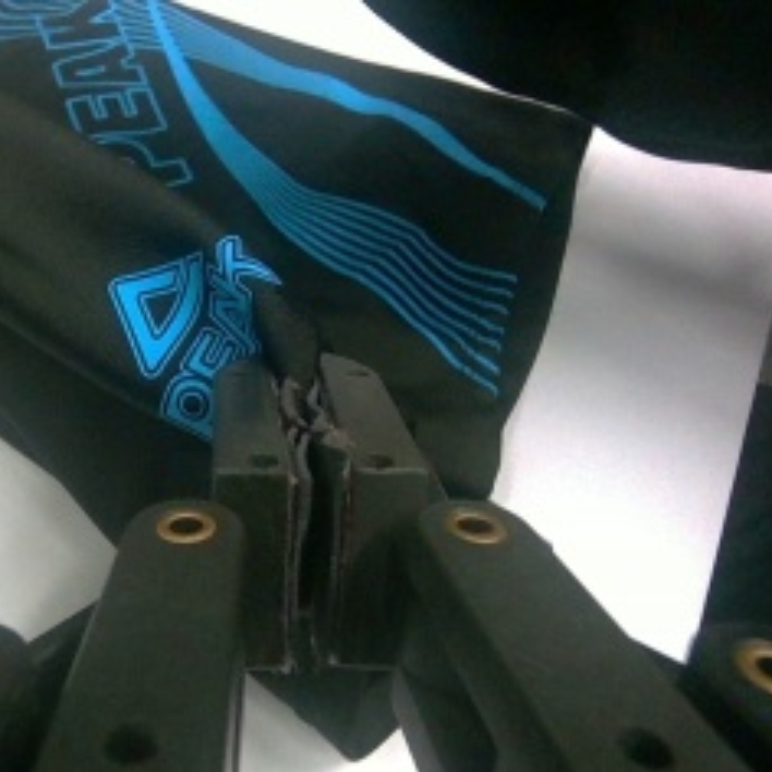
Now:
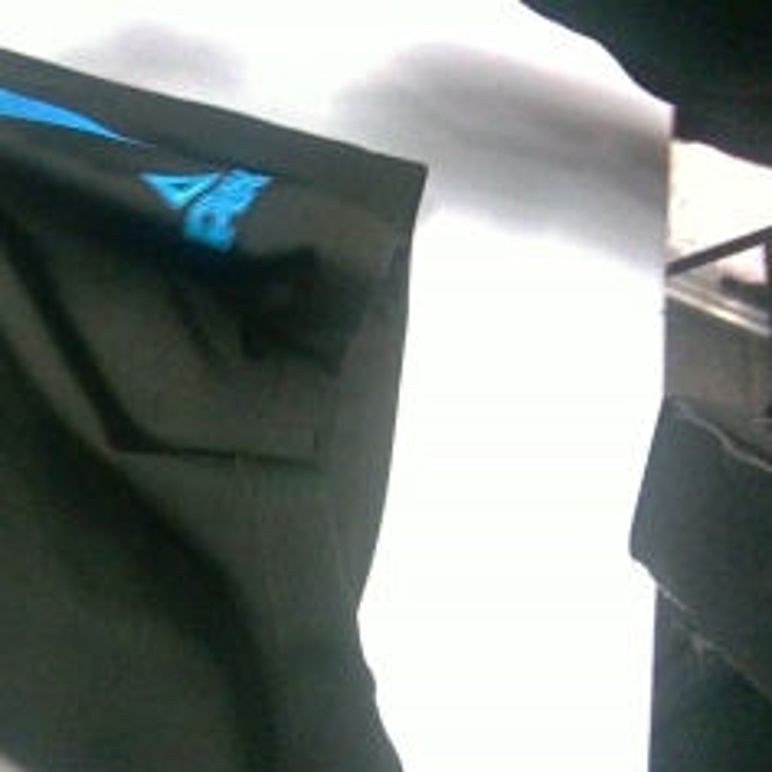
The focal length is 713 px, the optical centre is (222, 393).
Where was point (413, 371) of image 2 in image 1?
[572, 257]
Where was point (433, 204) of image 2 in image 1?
[598, 153]
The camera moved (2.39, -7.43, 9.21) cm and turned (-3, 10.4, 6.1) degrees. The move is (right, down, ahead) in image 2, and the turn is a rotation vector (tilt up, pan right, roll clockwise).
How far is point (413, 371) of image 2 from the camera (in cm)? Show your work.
In image 1: (572, 257)
Lens distortion: small
Corrected for the turn = (572, 257) rotated by (3, -10.4, -6.1) degrees = (409, 200)
Shift in y = 200 − 371 = -171 px
Pixels from centre = 200 − 393 = -193 px
Depth = (focal length × move down − pixels from centre × move ahead) ÷ shift = (713 × (-7.43) − (-193) × 9.21) ÷ (-171) = (-5297.59 − (-1777.53)) ÷ (-171) = -3520.06 ÷ (-171) = 20.6 cm
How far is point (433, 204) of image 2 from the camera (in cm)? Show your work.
In image 1: (598, 153)
Lens distortion: small
Corrected for the turn = (598, 153) rotated by (3, -10.4, -6.1) degrees = (424, 99)
Shift in y = 99 − 204 = -105 px
Pixels from centre = 99 − 393 = -294 px
Depth = (focal length × move down − pixels from centre × move ahead) ÷ shift = (713 × (-7.43) − (-294) × 9.21) ÷ (-105) = (-5297.59 − (-2707.74)) ÷ (-105) = -2589.85 ÷ (-105) = 24.7 cm
